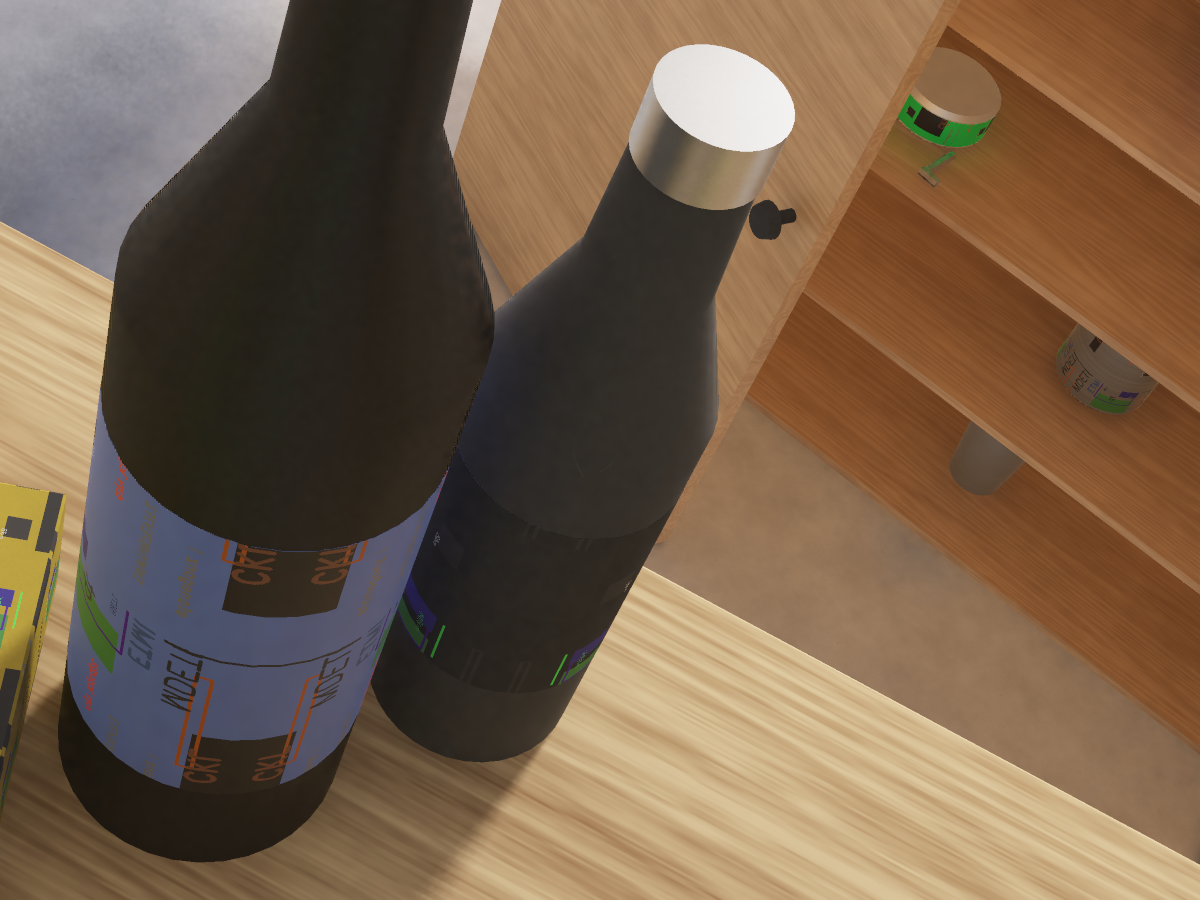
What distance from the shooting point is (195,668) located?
17.18 inches

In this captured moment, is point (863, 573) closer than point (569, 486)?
No

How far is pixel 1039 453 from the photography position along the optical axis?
159.7 cm

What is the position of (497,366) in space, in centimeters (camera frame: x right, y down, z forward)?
(-2.3, -1.9, 44.9)

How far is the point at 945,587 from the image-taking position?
1.693m

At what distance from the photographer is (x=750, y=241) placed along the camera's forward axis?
4.616ft

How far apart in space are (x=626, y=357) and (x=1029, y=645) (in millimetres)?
1316

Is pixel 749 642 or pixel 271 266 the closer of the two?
pixel 271 266

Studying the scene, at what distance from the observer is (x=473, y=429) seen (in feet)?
1.510

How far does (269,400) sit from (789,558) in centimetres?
132.2

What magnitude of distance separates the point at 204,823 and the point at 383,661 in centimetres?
7.3

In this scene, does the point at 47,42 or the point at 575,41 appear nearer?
the point at 575,41

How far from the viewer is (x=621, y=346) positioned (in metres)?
0.428

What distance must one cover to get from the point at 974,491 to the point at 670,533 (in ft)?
0.998

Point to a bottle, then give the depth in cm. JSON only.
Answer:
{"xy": [583, 423], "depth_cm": 43.9}

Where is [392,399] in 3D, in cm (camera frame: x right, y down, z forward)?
(-3.9, -1.0, 37.2)

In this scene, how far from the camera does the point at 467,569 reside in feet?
1.598

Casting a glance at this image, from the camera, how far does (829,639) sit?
5.334 ft
